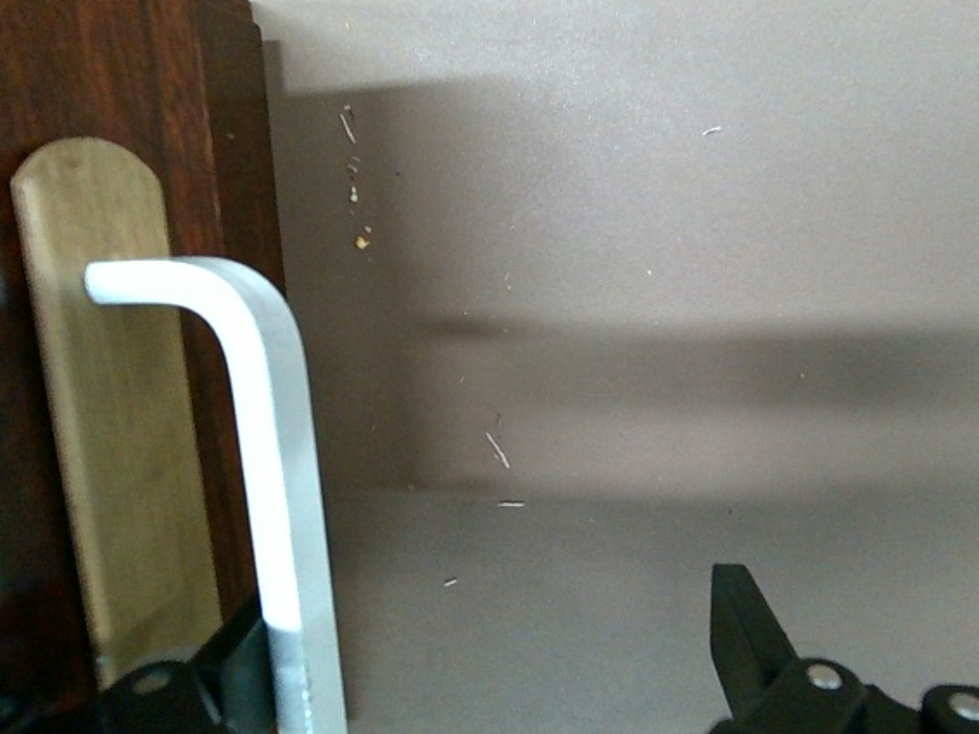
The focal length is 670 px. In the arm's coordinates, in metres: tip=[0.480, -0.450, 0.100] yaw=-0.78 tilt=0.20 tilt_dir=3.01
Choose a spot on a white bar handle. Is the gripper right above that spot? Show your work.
White bar handle: at (239, 303)
Spot straight below the gripper: (574, 426)
Error right in the image ≈ -0.038 m
Error up in the image ≈ 0.076 m
Image right, in the arm's axes = (cos(yaw), sin(yaw)) = (cos(-0.78), sin(-0.78)) = (0.711, -0.703)
Image up, in the arm's axes = (-sin(yaw), cos(yaw)) = (0.703, 0.711)
Move = error right × image right + error up × image up = -0.038 × (0.711, -0.703) + 0.076 × (0.703, 0.711) = (0.026, 0.081) m
Goal = tip + move = (0.480, -0.450) + (0.026, 0.081) = (0.506, -0.369) m
Distance to move = √(0.026² + 0.081²) = 0.085 m
Lined up (within 0.02 m)? 0.085 ≥ 0.02, so no
